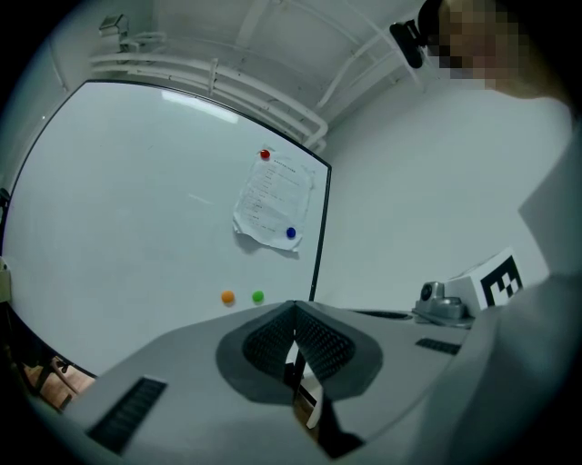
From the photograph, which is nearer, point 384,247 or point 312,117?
point 384,247

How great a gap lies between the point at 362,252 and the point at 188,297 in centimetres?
106.6

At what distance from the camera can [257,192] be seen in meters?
0.355

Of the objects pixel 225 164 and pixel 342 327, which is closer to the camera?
pixel 342 327

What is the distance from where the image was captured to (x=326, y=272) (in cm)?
121.1

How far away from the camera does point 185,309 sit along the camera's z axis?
0.231 metres

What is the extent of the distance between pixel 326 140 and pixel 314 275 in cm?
216.9

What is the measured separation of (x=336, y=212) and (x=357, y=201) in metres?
0.253

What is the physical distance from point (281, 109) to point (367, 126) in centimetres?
100.2

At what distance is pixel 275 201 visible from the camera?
1.251 ft

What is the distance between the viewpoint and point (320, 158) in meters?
0.509

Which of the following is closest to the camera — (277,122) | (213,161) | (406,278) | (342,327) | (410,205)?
(342,327)

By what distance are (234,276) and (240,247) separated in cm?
7.1

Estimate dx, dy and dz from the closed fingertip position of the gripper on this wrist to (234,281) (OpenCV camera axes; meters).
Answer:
(-0.144, 0.062, 0.189)

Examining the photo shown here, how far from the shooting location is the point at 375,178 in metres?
1.038

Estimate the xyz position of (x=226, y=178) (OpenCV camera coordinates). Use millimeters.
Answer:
(-165, -139, 316)

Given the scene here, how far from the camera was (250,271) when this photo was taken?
1.058 feet

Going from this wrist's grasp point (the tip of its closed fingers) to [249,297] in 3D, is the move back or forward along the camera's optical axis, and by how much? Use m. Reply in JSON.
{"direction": "forward", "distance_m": 0.202}

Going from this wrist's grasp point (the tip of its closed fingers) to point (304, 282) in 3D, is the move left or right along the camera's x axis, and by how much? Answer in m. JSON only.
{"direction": "right", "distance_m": 0.029}

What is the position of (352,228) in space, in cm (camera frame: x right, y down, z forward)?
(51.6, -4.0, 112.1)

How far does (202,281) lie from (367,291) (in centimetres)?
98.7

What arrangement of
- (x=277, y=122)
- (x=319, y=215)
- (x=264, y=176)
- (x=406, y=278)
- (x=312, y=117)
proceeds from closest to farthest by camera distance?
(x=264, y=176) < (x=319, y=215) < (x=406, y=278) < (x=312, y=117) < (x=277, y=122)

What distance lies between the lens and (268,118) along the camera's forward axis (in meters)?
1.302

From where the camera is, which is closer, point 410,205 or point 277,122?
point 410,205

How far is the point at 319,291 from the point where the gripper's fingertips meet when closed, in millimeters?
1230

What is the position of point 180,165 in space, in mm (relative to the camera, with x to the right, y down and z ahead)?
(-266, -161, 255)

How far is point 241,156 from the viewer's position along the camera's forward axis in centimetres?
34.1
